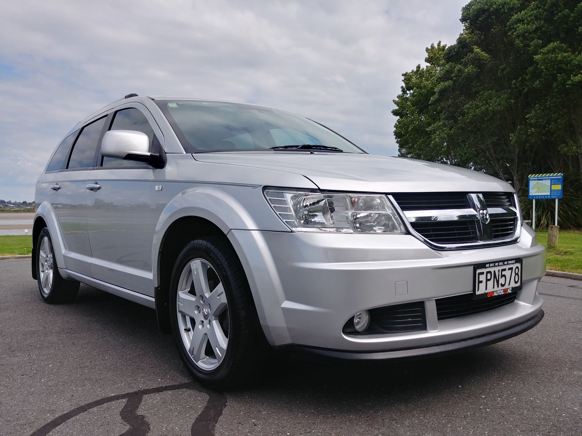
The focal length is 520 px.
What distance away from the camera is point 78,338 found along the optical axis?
3941mm

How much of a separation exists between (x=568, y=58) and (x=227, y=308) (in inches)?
838

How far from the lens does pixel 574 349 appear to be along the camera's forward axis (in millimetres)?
3562

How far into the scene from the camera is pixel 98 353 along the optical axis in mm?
3557

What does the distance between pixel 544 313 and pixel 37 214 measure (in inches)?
183

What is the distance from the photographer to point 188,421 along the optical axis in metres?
2.39

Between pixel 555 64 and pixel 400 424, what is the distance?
2135 centimetres

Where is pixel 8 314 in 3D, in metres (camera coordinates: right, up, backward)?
(-2.63, -0.90, -4.84)

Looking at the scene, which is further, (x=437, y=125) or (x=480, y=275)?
(x=437, y=125)

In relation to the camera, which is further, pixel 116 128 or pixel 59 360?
pixel 116 128

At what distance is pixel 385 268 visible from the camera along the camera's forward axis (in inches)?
89.3

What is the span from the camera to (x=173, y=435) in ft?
7.41

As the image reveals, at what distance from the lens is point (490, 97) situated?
2362cm

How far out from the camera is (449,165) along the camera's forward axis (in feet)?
11.3

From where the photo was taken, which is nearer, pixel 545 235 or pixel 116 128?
pixel 116 128

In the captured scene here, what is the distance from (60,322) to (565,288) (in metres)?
5.71

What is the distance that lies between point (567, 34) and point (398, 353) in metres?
22.9

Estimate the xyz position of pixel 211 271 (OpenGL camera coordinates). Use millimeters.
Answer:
(-429, -290, -2818)

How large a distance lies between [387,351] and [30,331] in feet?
10.3

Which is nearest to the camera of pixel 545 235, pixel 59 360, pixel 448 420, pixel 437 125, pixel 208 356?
pixel 448 420

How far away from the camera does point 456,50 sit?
25922mm

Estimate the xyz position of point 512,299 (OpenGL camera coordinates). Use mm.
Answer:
(1230, -453, -2885)

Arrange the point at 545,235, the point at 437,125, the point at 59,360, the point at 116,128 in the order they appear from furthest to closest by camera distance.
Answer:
1. the point at 437,125
2. the point at 545,235
3. the point at 116,128
4. the point at 59,360
